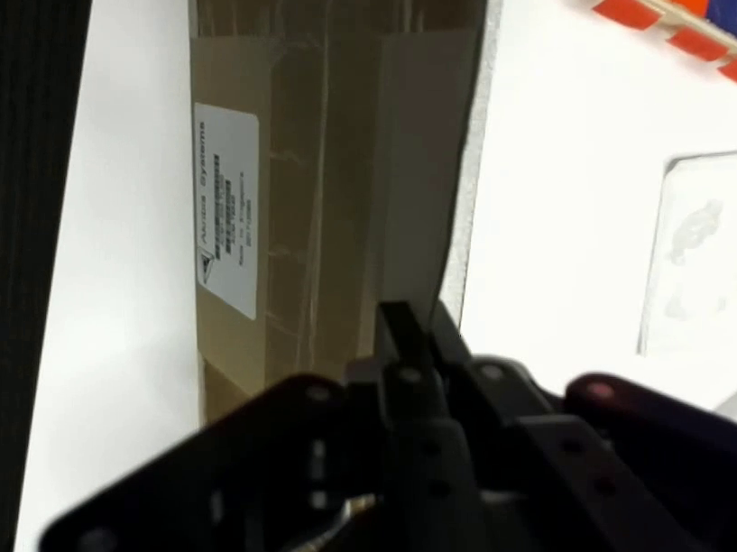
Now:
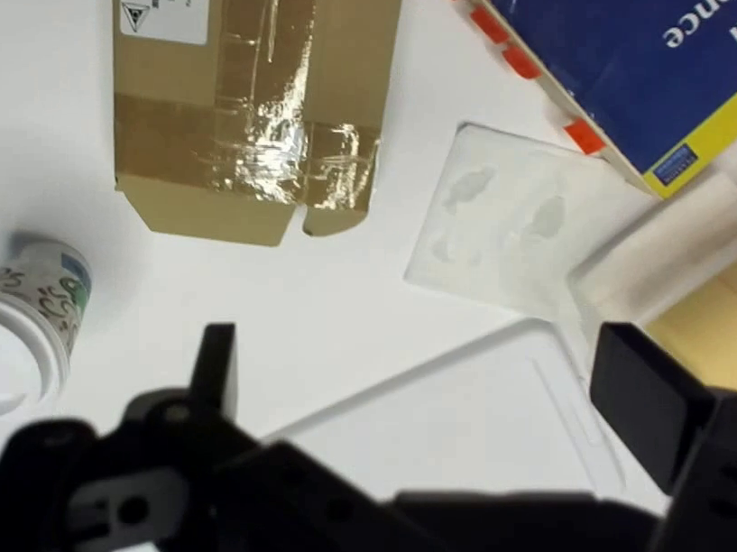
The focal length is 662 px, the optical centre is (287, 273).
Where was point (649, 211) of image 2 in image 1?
out of view
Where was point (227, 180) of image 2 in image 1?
hidden
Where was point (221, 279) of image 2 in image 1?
hidden
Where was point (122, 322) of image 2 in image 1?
hidden
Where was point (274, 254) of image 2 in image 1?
hidden
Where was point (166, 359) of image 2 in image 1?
hidden
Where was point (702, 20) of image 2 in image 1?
out of view
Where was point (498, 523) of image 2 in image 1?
on the gripper
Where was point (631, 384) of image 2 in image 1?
on the gripper
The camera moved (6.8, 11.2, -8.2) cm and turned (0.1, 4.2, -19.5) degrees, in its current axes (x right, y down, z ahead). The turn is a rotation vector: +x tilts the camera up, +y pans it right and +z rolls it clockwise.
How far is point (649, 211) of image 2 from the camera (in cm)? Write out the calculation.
Same point in image 1: out of view, so can't triangulate
Depth by eye ≈ 48.3 cm
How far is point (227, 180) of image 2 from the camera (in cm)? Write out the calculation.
Same point in image 1: hidden, so can't triangulate
Depth by eye ≈ 40.7 cm
